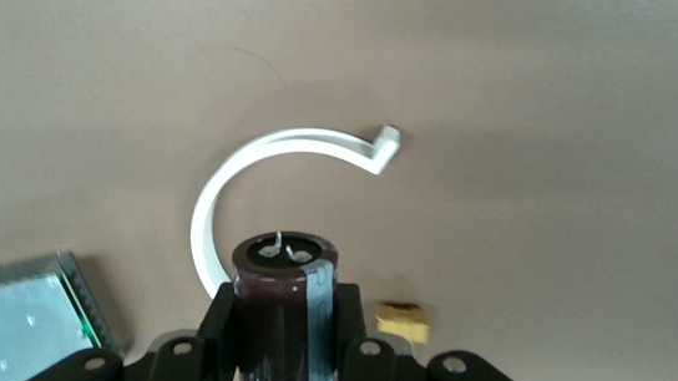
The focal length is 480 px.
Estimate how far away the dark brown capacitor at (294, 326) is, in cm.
14.4
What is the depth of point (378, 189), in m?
0.335
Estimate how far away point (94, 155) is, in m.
0.344
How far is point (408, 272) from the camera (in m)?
0.354
